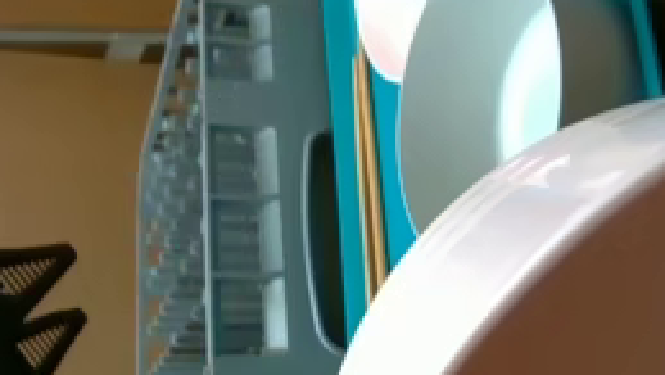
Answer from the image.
- farther object (point column 44, row 181 | point column 347, row 3): Point column 44, row 181.
- point column 260, row 330 depth: 0.519 m.
- dist point column 347, row 3 to point column 643, row 1: 0.323 m.
- point-to-point distance point column 293, row 32–point column 44, row 181: 0.632 m.
